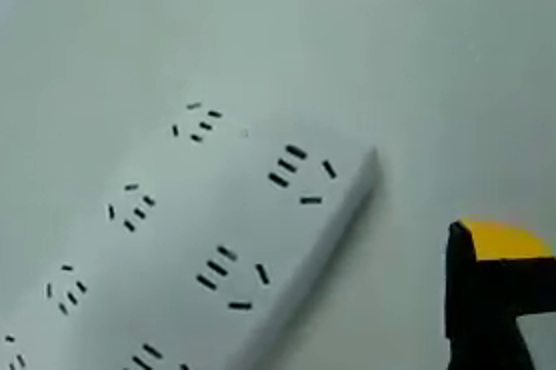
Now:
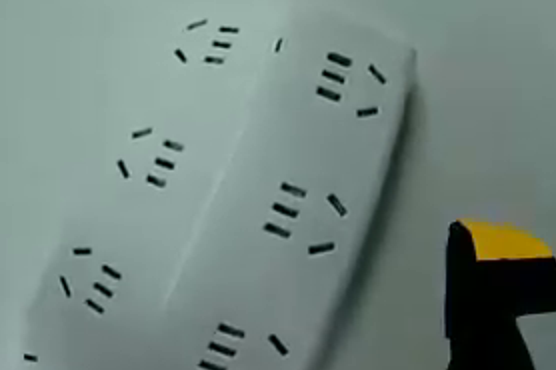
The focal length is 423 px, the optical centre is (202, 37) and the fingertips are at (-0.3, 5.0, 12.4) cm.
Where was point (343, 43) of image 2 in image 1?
[302, 138]
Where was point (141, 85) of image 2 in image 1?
[141, 148]
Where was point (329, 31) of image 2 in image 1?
[290, 127]
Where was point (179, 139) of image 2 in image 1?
[154, 196]
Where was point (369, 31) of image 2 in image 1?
[329, 130]
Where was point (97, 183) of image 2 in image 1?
[89, 219]
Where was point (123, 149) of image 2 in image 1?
[115, 196]
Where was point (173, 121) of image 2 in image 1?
[154, 181]
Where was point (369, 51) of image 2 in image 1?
[325, 148]
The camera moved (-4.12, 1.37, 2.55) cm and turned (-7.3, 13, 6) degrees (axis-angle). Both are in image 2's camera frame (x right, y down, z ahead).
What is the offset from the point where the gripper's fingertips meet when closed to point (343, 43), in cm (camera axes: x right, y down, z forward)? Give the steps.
Same point in image 1: (302, 138)
Lens distortion: small
With the camera's turn undone = (302, 138) rotated by (7.3, -13, -6) degrees = (210, 75)
Parallax in x = 210 - 343 = -133 px
Pixels from centre = 210 - 202 = 8 px
Depth = (focal length * move right - pixels from centre * move ahead) / parallax = (423 * (-4.12) - 8 * 2.55) / (-133) = (-1742.76 - 20.4) / (-133) = -1763.16 / (-133) = 13.3 cm
Right of the camera ≈ 4.6 cm
Down from the camera ≈ 0.2 cm
From the fingertips = (right, down, depth) - fingertips = (4.6, 0.2, 13.3) - (-0.3, 5.0, 12.4) = (4.9, -4.8, 0.9) cm
Would closing now pinch that exact spot? no
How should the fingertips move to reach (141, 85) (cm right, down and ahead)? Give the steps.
Same point in image 1: (141, 148)
Lens distortion: small
With the camera's turn undone = (141, 148) rotated by (7.3, -13, -6) degrees = (51, 108)
Parallax in x = 51 - 141 = -90 px
Pixels from centre = 51 - 202 = -151 px
Depth = (focal length * move right - pixels from centre * move ahead) / parallax = (423 * (-4.12) - (-151) * 2.55) / (-90) = (-1742.76 - (-385.05)) / (-90) = -1357.71 / (-90) = 15.1 cm
Right of the camera = (x - centre x) * depth / focal length = (141 - 202) * 15.1 / 423 = -2.2 cm
Down from the camera = (y - centre y) * depth / focal length = (85 - 37) * 15.1 / 423 = 1.7 cm
From the fingertips = (right, down, depth) - fingertips = (-2.2, 1.7, 15.1) - (-0.3, 5.0, 12.4) = (-1.9, -3.3, 2.7) cm
Would closing now pinch that exact spot? no
